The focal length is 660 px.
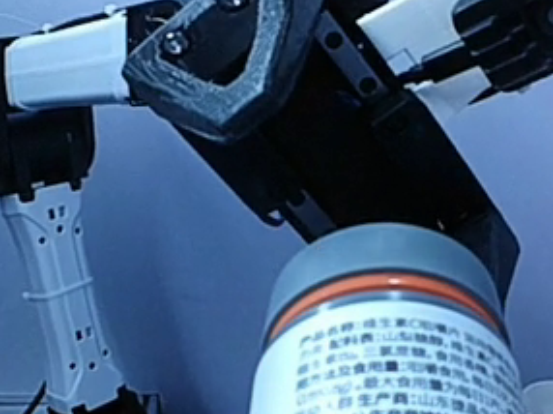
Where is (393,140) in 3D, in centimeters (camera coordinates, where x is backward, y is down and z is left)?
(-21.4, -2.2, -3.8)

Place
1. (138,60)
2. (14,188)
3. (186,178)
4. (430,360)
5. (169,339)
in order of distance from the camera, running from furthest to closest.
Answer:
1. (169,339)
2. (186,178)
3. (14,188)
4. (138,60)
5. (430,360)

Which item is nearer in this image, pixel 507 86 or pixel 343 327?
pixel 343 327

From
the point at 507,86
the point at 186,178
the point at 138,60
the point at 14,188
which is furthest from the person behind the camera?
the point at 186,178

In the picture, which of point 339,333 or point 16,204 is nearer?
point 339,333

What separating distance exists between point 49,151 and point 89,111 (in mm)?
52

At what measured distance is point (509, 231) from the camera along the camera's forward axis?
221 millimetres

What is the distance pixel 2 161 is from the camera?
49.2 cm

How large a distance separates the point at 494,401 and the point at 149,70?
0.428 ft

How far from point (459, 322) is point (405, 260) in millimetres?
16

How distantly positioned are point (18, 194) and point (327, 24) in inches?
14.67

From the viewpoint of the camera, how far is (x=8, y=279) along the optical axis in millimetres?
749

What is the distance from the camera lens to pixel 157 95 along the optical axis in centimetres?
17.1

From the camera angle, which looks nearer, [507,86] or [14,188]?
[507,86]

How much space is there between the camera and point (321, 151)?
22.3 cm

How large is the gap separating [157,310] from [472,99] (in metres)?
0.619

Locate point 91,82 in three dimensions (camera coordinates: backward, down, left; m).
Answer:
(-0.404, -0.080, 0.118)

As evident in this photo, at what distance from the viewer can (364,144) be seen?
0.733ft

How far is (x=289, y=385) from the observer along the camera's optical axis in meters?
0.101

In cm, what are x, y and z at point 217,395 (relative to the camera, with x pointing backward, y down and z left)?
(-82.3, 24.0, 8.0)

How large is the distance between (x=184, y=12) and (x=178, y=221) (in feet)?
1.884

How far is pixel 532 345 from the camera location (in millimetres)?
850

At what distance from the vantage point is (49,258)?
0.523m
